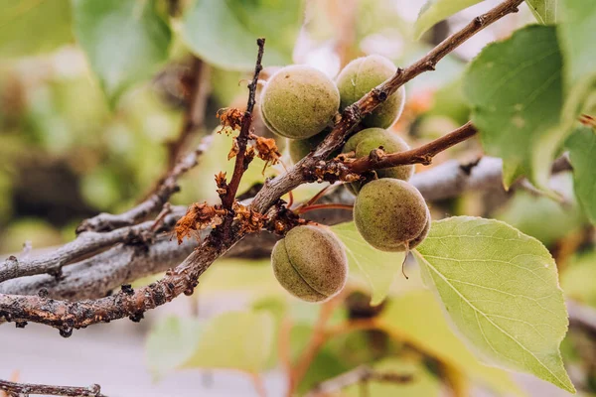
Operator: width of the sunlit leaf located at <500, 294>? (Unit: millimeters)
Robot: about 41 mm
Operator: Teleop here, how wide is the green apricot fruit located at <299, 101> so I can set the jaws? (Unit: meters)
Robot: about 0.028 m
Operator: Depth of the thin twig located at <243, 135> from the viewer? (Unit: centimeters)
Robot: about 27.2 cm
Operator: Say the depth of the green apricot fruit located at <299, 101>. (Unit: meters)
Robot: about 0.303 m
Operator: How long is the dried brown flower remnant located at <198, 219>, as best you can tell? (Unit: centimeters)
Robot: about 1.8 cm
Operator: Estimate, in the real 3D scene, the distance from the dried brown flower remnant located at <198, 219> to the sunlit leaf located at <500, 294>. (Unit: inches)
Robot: about 4.3 in
